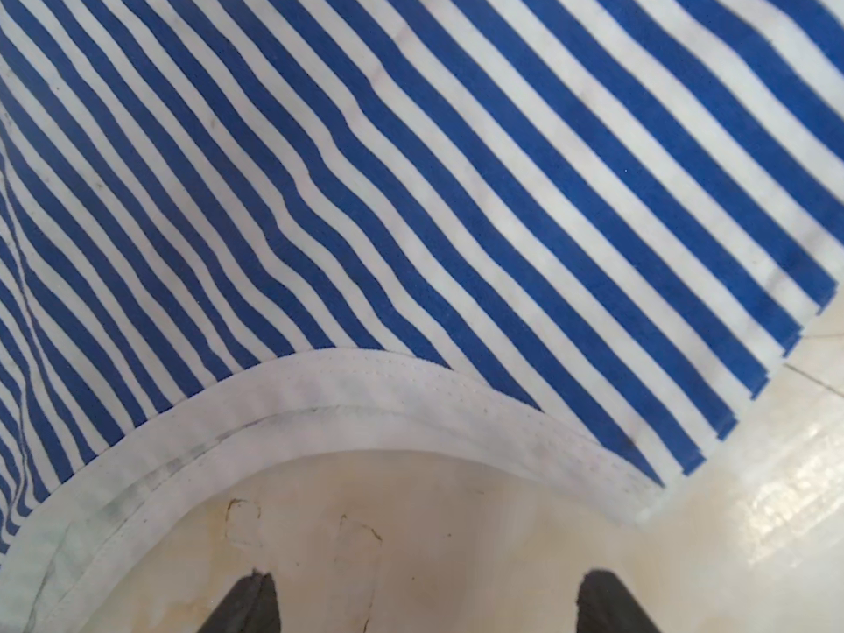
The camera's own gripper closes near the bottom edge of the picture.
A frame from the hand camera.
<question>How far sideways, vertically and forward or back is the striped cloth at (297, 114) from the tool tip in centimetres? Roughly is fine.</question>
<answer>3 left, 6 up, 8 forward</answer>
